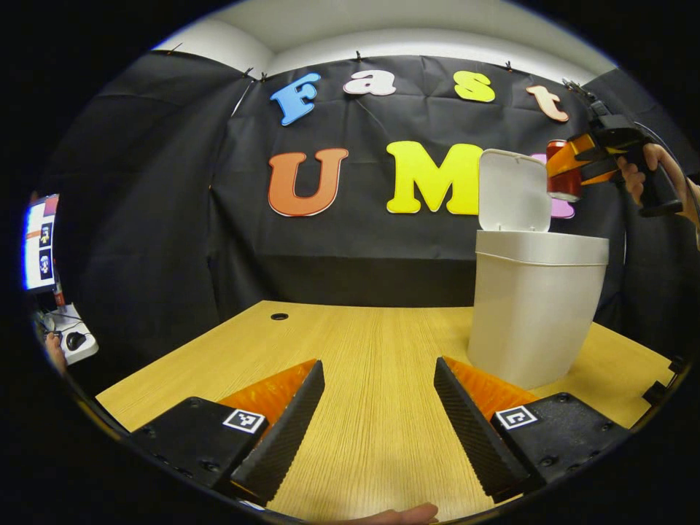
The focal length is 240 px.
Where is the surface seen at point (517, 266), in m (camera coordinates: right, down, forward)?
(0.206, 0.005, 0.235)

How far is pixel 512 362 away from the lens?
239 mm

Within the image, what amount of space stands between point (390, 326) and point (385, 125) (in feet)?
2.474

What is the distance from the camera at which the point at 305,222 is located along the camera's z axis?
29.54 inches

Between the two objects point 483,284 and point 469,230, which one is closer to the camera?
point 483,284

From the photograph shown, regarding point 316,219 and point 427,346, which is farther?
point 316,219

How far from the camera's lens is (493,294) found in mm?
301

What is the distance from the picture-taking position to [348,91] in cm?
70.4

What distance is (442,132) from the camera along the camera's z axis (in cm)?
65.3

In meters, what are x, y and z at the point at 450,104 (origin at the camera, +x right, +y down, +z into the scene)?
(0.358, -0.699, 0.639)

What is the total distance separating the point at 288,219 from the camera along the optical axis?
758mm

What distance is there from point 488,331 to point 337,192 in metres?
0.629

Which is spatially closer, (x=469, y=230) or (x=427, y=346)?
(x=427, y=346)

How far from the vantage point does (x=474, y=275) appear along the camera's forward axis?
67.5 centimetres

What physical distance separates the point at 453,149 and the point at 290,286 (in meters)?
0.772

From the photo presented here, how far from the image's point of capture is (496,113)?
59.8 cm

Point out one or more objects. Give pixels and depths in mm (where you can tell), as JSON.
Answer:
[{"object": "can", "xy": [564, 170]}, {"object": "pale wood-grain table", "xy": [369, 365], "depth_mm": 373}]

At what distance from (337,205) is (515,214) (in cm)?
52.9
